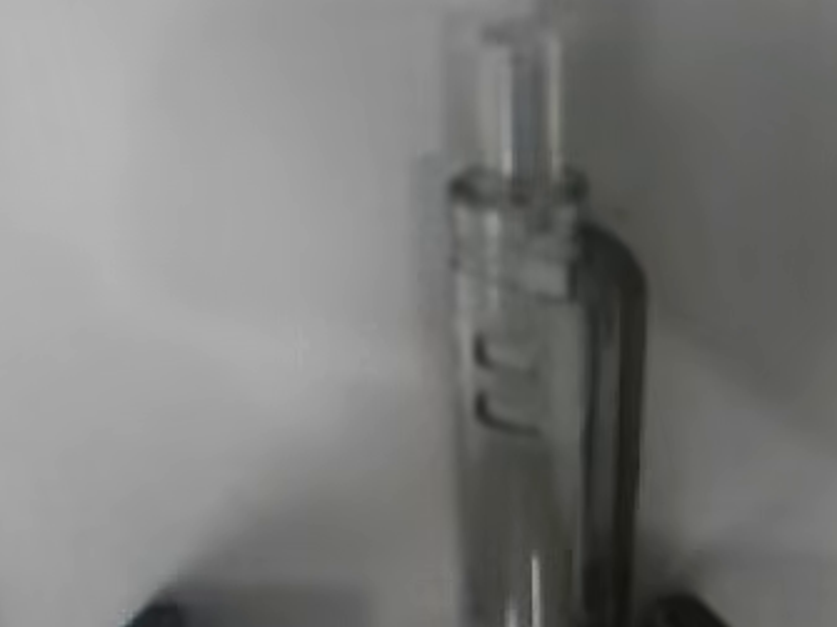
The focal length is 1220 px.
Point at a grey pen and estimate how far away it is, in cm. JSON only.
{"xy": [548, 293], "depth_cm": 9.3}
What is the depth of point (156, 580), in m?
0.11
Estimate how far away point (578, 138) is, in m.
0.10
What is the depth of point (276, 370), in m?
0.10
